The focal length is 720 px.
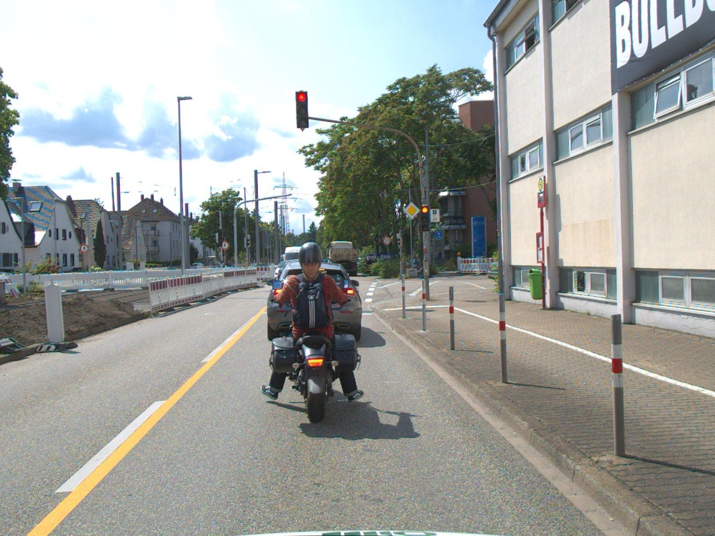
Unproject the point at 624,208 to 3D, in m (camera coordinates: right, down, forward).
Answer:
(5.14, -1.08, 13.99)

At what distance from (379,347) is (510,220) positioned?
1117 cm

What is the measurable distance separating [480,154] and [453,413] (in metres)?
47.4

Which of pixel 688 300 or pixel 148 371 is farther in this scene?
pixel 688 300

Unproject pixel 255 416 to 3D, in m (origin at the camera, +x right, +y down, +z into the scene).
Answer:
(-0.99, 1.37, 6.98)

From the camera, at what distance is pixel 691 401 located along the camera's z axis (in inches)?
269

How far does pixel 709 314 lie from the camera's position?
1131 centimetres

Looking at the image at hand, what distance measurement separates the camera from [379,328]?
16.3m

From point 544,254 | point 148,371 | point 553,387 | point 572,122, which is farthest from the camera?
point 544,254

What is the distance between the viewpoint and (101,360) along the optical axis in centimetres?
1146

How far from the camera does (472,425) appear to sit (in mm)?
6769

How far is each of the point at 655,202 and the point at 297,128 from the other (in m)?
12.9

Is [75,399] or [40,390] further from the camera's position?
[40,390]

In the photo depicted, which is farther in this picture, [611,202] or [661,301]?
[611,202]

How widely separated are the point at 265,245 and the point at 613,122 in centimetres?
4336

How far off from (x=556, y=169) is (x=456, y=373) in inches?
395

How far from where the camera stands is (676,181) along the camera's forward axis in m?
12.2

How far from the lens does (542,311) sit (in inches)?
685

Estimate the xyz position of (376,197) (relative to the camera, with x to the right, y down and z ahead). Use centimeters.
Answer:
(204, -724, 7797)

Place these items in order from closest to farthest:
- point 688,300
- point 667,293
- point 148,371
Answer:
point 148,371 < point 688,300 < point 667,293

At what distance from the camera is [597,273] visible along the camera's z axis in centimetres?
1588

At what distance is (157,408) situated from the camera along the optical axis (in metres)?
7.33

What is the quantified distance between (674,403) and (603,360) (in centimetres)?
289
